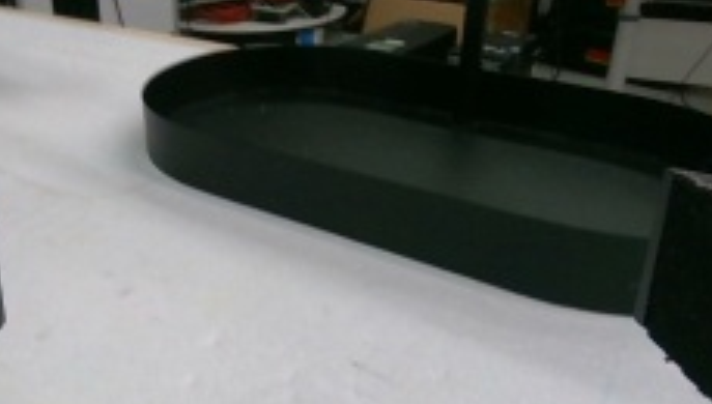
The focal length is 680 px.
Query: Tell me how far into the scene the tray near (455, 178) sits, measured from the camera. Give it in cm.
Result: Maybe 32.7 centimetres.
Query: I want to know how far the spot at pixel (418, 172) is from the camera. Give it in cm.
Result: Roughly 33.0 centimetres from the viewpoint.
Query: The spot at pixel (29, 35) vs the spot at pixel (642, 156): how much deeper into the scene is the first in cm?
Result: About 18.9 centimetres further away.
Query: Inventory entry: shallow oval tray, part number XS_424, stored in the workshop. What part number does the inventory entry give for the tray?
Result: XS_424
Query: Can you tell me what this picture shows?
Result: A dark, shallow tray with rounded ends sits on a white surface, with a cluttered room behind it and part of a dark object at the right edge.
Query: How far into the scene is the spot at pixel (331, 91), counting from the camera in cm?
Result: It's 42.2 centimetres away.
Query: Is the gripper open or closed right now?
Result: It looks open, though little of it shows.
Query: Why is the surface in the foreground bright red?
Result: It isn't red; it's white.
